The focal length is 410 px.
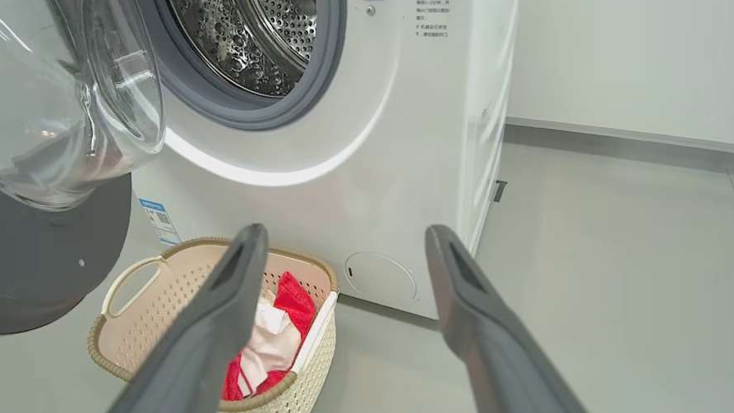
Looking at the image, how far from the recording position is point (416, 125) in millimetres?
405

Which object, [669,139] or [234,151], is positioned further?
[669,139]

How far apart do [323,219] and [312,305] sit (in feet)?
0.400

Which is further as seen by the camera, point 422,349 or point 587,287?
point 587,287

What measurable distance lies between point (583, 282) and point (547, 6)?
52.7cm

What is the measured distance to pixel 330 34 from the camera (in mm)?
394

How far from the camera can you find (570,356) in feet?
1.822

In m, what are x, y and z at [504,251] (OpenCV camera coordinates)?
(0.234, 0.078, 0.722)

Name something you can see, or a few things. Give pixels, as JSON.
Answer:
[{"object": "steel drum", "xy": [265, 3]}]

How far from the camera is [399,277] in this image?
1.798 feet

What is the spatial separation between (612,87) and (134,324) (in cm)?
95.3

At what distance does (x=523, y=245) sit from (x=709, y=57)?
1.563ft

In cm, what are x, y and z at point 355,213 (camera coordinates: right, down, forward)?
(-1.5, 1.0, 50.5)

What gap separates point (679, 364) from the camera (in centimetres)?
54.0

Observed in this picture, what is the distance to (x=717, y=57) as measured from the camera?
74.6 cm

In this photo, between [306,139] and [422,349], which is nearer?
[306,139]

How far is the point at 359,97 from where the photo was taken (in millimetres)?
425

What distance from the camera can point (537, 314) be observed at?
0.615 meters
